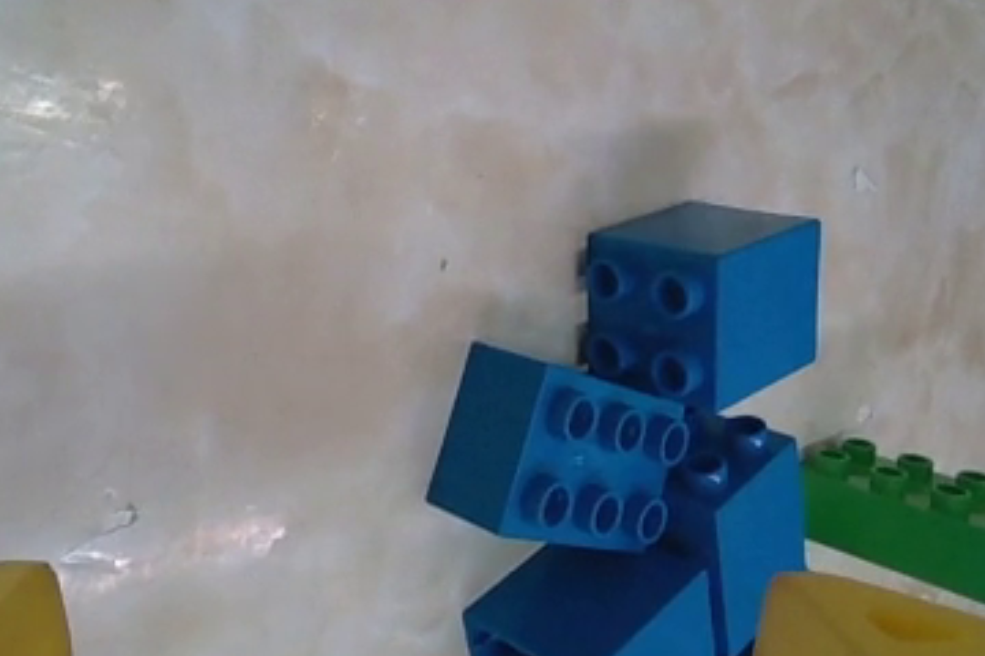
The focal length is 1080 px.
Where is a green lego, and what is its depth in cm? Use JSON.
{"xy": [978, 542], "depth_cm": 26.8}
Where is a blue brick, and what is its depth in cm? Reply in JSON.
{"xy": [559, 455], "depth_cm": 19.7}
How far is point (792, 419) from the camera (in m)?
0.294
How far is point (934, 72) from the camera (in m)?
0.324
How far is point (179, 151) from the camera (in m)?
0.158
